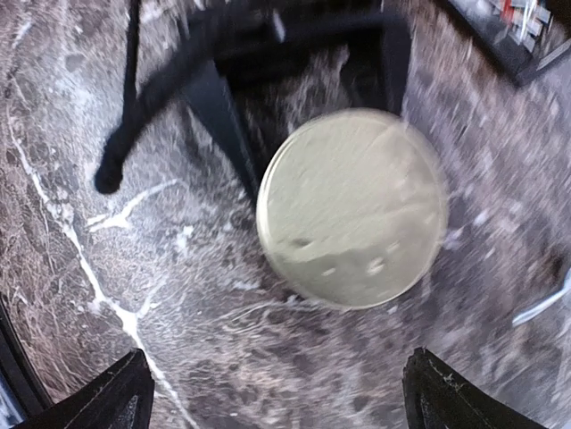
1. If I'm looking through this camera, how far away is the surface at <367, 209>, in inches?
4.6 in, roughly.
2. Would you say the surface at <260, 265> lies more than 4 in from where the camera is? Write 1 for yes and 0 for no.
1
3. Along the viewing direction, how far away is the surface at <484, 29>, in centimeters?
About 16.2 cm.
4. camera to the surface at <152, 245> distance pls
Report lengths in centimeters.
The depth is 18.0 cm.
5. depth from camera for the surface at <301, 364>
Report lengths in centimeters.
Approximately 19.2 cm.
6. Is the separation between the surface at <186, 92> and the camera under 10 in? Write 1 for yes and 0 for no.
1
